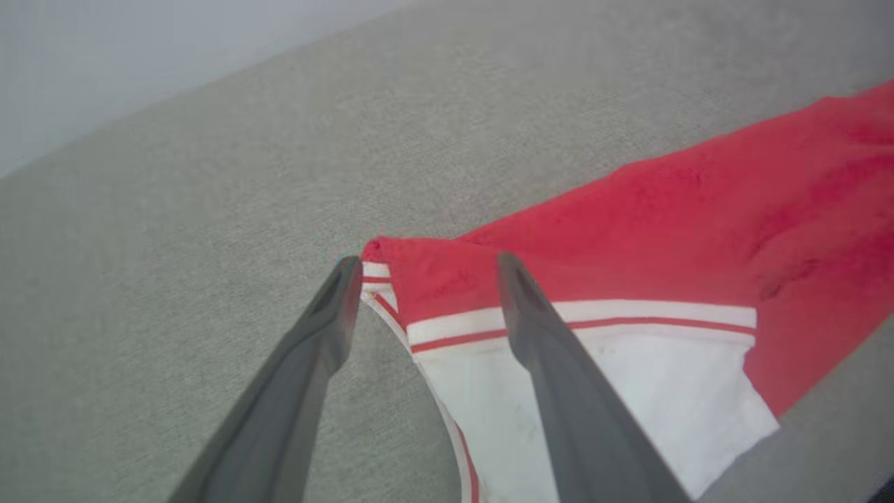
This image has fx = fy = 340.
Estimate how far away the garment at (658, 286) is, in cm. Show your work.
Real size ≈ 17.9 cm
Edges: (621, 168), (718, 476)
Size in the image = sqrt((718 - 621)^2 + (476 - 168)^2) = 323 px
Distance from the camera = focal length * real size / size in the image = 340 * 17.9 / 323 = 18.8 cm
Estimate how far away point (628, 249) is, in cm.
20.4
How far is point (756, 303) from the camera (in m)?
0.187
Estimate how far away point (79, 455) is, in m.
0.173
